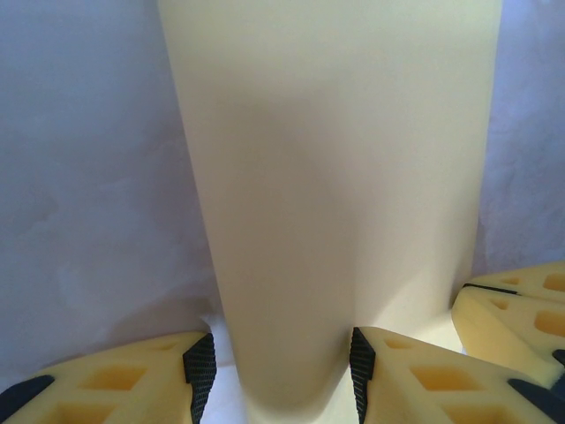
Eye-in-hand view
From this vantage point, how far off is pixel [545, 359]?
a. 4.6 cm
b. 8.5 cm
b
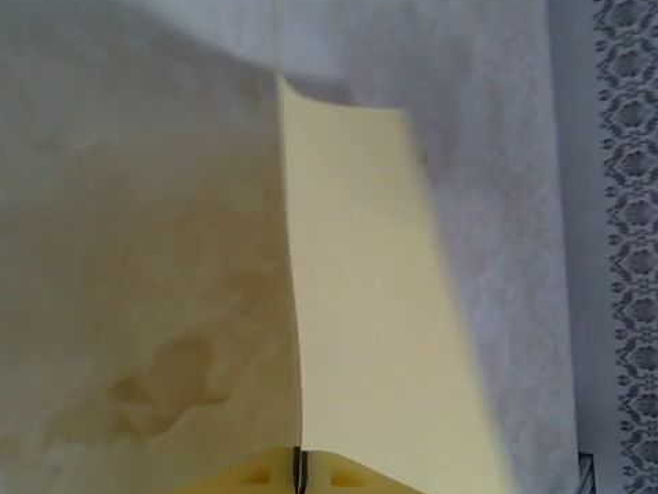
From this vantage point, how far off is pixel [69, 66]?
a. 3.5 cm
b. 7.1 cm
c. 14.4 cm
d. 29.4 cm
c
